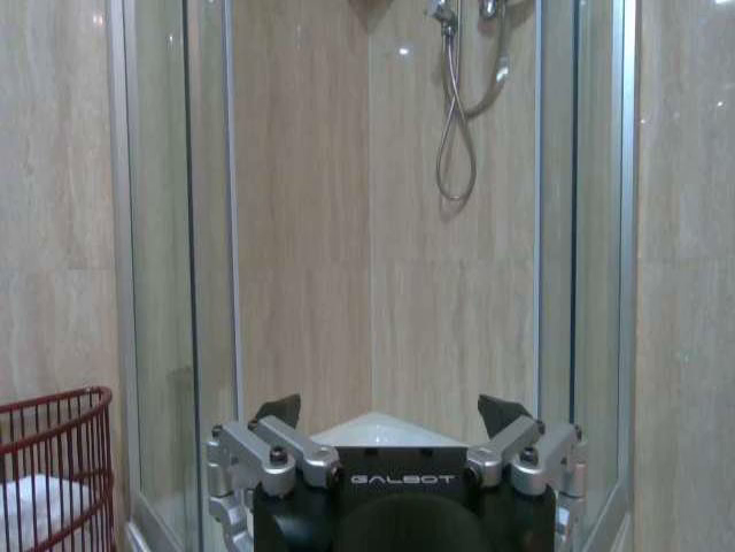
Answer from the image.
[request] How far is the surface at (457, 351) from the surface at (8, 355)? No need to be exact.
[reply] 1.11 m
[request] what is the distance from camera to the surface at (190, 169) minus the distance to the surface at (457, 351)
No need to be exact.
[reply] -0.57 m
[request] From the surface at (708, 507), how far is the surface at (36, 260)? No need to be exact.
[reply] 1.47 m
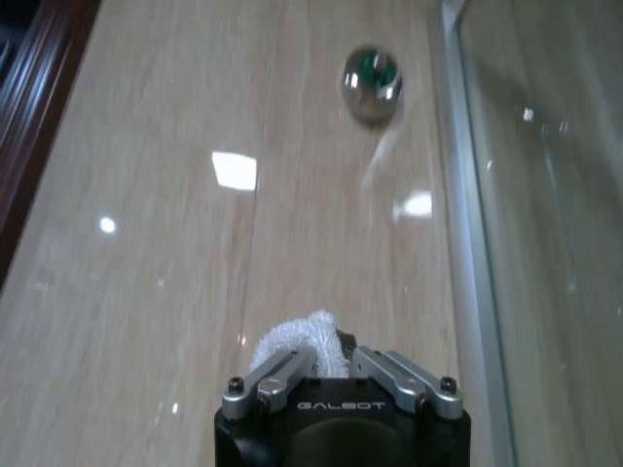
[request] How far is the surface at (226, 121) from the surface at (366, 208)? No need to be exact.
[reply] 0.20 m
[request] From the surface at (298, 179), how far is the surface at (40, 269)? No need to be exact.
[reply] 0.29 m
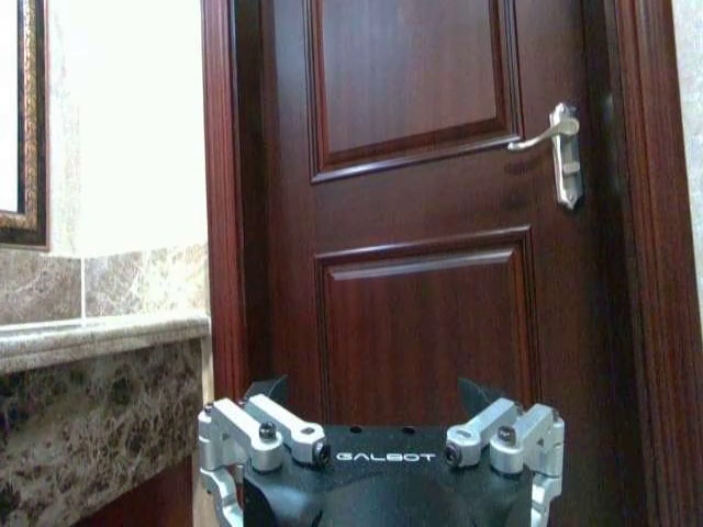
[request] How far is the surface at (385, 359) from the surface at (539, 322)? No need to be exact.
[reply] 0.31 m
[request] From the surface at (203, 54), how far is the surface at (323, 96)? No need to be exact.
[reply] 0.27 m
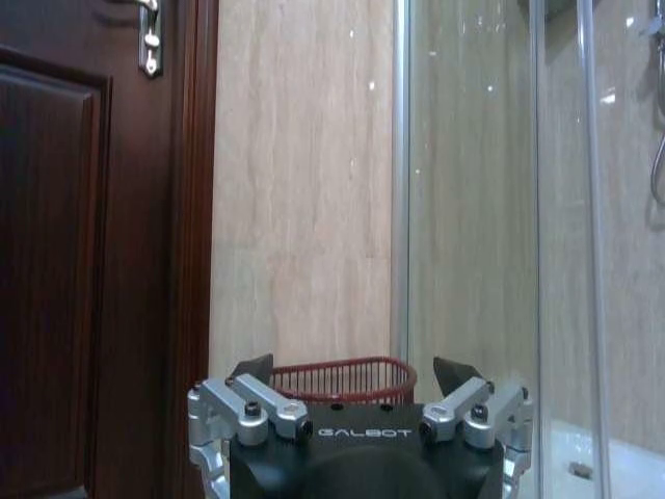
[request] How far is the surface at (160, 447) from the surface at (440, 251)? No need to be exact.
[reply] 0.74 m
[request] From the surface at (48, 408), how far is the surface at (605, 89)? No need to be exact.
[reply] 1.77 m
